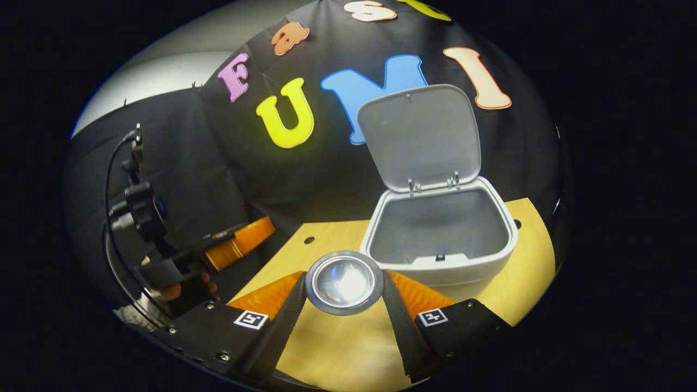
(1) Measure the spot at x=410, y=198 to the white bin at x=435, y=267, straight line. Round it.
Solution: 18 cm
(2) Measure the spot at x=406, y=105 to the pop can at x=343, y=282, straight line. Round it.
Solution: 26 cm
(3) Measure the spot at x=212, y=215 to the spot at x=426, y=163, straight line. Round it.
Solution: 116 cm
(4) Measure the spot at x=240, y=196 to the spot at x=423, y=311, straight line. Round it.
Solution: 98 cm
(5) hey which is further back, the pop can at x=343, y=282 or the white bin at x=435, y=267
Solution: the white bin
